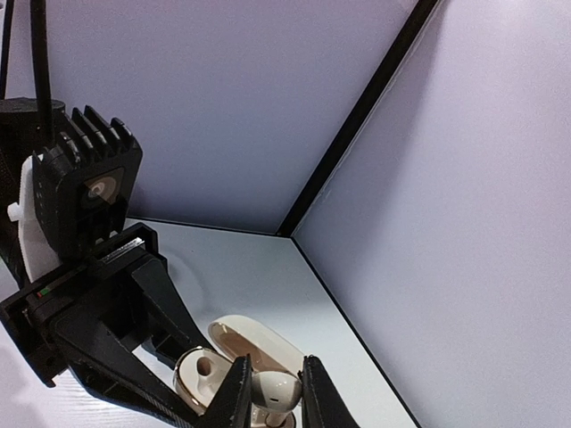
> How far would my fingertips travel in a straight line to get to the white earbud @ x=275, y=390?
1.2 cm
